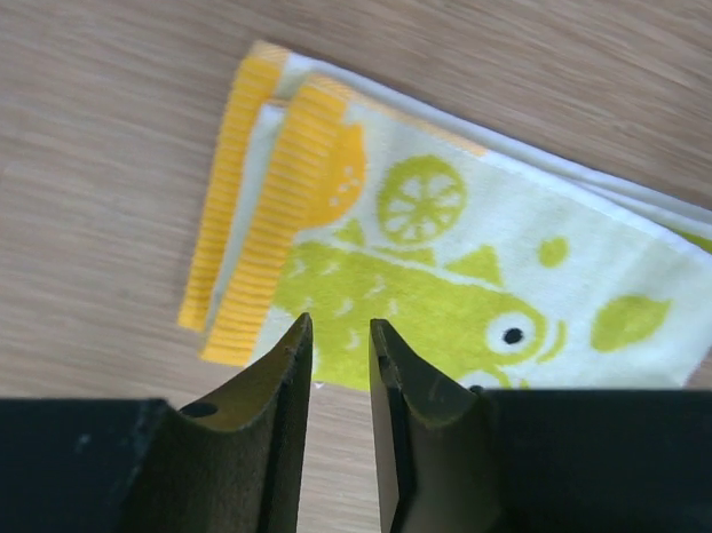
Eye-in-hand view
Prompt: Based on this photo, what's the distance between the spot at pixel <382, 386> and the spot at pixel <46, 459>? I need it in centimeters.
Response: 7.2 centimetres

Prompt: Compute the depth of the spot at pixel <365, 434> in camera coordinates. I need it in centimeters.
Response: 24.8 centimetres

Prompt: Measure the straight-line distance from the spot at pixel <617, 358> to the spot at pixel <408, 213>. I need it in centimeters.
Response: 13.6 centimetres

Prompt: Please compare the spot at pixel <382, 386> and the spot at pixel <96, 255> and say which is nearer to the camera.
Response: the spot at pixel <382, 386>

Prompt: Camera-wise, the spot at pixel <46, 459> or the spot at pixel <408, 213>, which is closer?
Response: the spot at pixel <46, 459>

